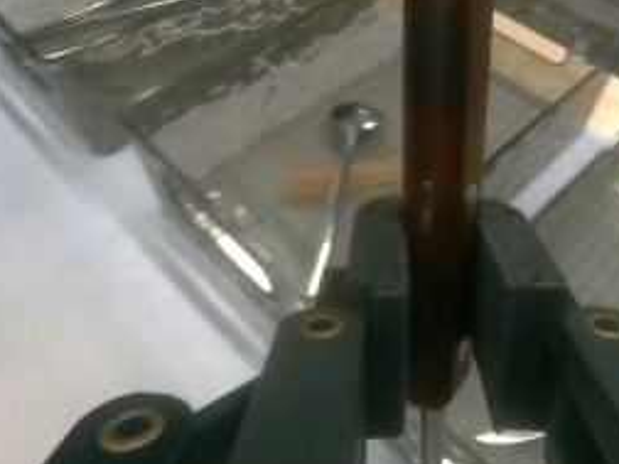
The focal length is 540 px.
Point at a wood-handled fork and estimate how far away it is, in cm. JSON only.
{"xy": [448, 94], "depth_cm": 8.0}
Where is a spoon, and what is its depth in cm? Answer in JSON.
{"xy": [342, 173], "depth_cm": 32.0}
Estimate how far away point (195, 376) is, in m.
0.260
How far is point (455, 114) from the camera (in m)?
0.081
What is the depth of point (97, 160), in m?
0.339
